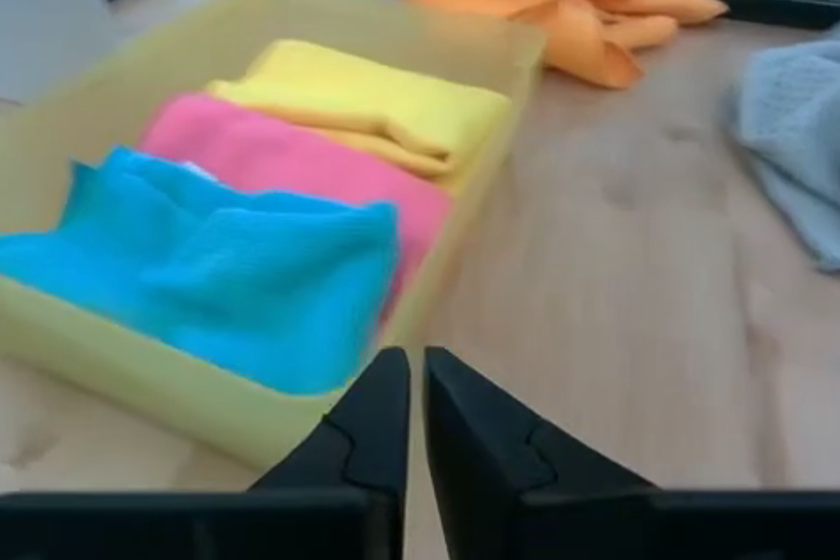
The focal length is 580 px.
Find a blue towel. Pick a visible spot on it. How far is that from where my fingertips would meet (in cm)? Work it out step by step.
Where the fingertips would meet: pixel (417, 377), depth ≈ 11.0 cm
Blue towel: pixel (240, 273), depth ≈ 20.2 cm
Ahead = object depth − fingertip depth = 20.2 − 11.0 = 9.2 cm
Right of the fingertips ≈ -5.4 cm
Down from the fingertips ≈ -2.0 cm
Straight-line distance = √(ahead² + right² + down²) = √(9.2² + (-5.4)² + (-2.0)²) = 10.9 cm
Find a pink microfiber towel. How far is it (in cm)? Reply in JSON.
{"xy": [263, 155], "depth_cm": 25.5}
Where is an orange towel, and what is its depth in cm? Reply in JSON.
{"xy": [637, 13], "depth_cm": 44.4}
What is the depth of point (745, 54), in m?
0.434
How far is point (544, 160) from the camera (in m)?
0.329
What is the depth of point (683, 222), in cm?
29.0
